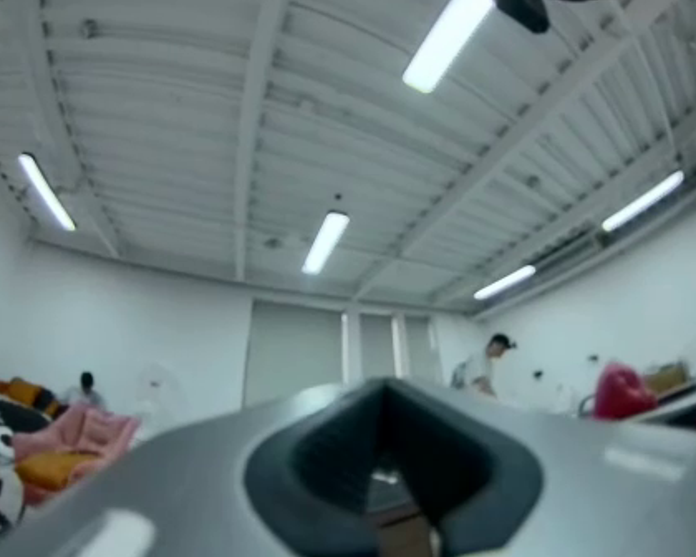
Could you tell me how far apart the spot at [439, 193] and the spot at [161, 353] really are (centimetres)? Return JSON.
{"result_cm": 394.5}
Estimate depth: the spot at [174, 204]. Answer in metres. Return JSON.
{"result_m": 2.407}
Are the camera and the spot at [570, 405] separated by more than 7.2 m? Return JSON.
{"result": false}
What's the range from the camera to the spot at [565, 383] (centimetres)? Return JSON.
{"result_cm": 321.5}
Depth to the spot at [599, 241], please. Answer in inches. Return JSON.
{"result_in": 103.8}
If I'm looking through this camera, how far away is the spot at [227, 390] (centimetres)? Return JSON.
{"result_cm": 313.9}
